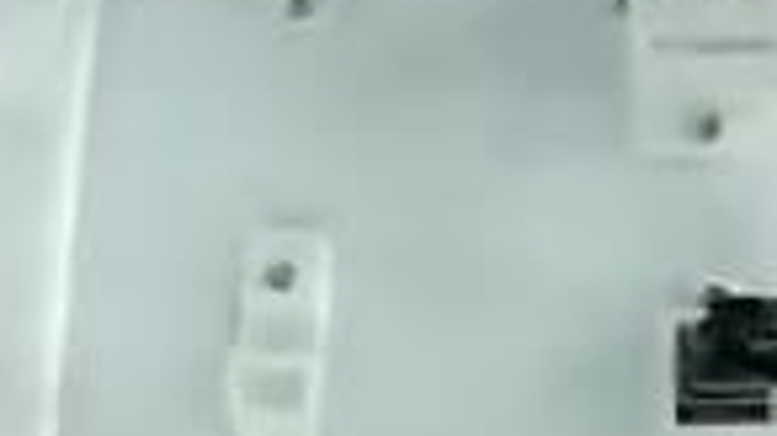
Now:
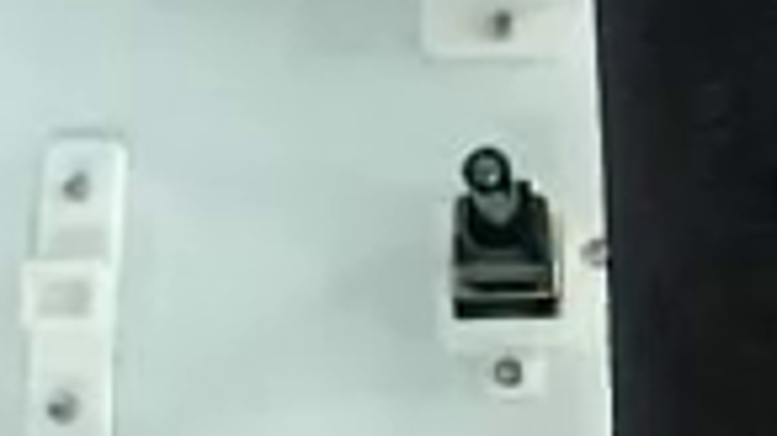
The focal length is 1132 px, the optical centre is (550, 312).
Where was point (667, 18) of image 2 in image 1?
out of view
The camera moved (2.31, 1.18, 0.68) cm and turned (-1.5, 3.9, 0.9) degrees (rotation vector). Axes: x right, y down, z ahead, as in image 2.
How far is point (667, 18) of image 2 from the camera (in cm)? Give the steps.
Same point in image 1: out of view, so can't triangulate
Depth ≈ 21.0 cm
